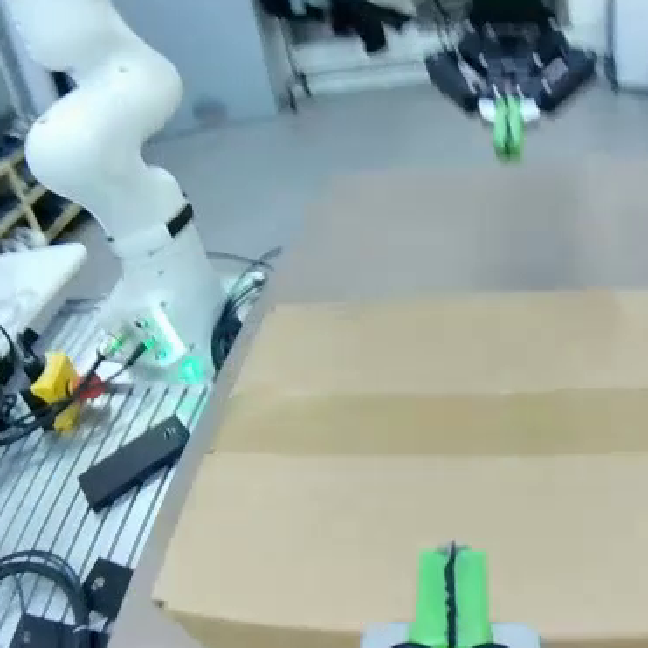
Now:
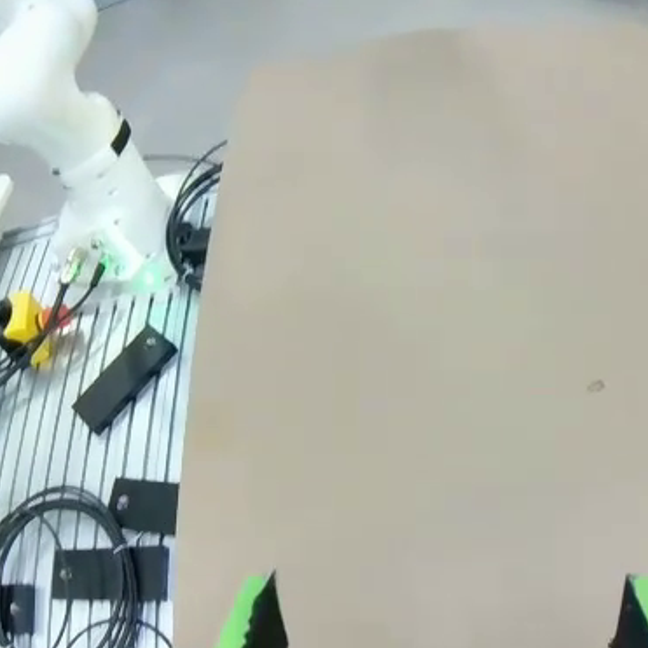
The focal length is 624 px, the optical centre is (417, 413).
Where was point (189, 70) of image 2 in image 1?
[299, 194]
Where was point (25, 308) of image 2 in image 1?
[57, 369]
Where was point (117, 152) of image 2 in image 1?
[172, 233]
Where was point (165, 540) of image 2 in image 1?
hidden
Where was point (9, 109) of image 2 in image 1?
[69, 160]
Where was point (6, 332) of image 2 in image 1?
[32, 388]
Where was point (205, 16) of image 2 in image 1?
[323, 145]
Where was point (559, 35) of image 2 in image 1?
[643, 174]
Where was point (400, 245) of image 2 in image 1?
[431, 365]
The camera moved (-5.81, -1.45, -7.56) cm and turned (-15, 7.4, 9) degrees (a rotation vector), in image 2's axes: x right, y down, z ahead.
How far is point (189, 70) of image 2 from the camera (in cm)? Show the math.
In image 1: (299, 194)
Lens distortion: too large to triangulate
Depth by eye ≈ 236.2 cm
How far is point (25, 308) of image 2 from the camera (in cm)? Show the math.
In image 1: (57, 369)
Lens distortion: too large to triangulate
Depth by eye ≈ 72.0 cm
